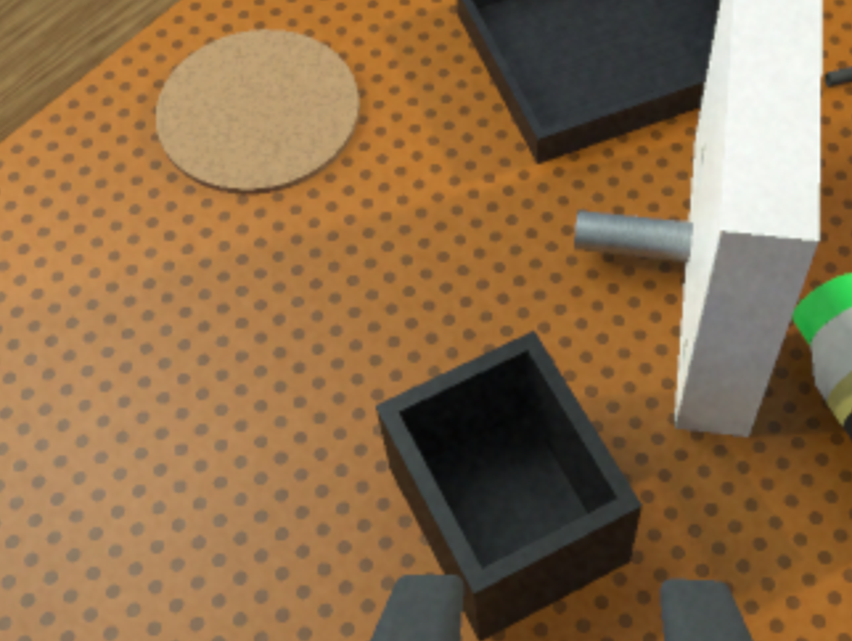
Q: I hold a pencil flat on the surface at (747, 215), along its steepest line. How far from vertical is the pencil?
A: around 90 degrees
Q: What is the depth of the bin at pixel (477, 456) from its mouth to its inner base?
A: around 2 in
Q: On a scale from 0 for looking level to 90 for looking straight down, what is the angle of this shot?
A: around 61 degrees
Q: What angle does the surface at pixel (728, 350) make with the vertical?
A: around 0 degrees
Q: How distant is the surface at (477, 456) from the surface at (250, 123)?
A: around 7 in
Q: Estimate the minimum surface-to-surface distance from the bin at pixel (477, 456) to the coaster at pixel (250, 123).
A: around 5 in
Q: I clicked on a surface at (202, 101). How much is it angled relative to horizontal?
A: around 0 degrees
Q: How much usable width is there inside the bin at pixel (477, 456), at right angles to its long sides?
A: around 2 in
